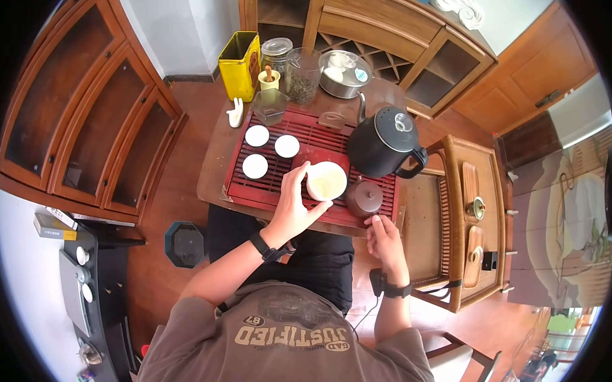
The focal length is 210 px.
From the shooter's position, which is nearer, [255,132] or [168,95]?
[255,132]

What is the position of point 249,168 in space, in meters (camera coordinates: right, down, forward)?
(-0.121, -0.048, 0.422)

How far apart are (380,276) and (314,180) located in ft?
0.888

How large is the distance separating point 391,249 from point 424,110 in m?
1.311

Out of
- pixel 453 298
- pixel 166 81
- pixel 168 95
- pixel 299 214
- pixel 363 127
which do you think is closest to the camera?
pixel 299 214

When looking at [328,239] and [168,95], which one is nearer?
[328,239]

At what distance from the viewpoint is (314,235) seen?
649mm

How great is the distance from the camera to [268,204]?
17.75 inches

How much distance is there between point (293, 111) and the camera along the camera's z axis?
0.512 metres

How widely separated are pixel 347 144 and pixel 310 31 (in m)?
0.830

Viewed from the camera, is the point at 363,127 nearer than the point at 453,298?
Yes

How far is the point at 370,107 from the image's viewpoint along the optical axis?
618mm

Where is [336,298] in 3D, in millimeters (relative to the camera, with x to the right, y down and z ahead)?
(88, 315, 536)

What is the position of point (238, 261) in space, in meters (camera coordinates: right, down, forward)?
(-0.135, 0.140, 0.373)

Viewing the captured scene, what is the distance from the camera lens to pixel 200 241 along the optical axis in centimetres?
84.8

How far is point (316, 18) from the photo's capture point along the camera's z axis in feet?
2.533

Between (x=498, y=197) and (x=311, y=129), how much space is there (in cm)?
93.1

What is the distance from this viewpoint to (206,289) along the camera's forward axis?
1.083 ft

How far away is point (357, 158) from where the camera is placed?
49.0cm

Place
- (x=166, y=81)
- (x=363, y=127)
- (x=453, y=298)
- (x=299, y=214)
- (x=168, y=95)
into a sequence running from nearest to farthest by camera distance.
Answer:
1. (x=299, y=214)
2. (x=363, y=127)
3. (x=453, y=298)
4. (x=168, y=95)
5. (x=166, y=81)

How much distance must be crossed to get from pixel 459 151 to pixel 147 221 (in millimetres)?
1732

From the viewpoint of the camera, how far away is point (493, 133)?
1595 millimetres

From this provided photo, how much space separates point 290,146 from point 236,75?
248 millimetres
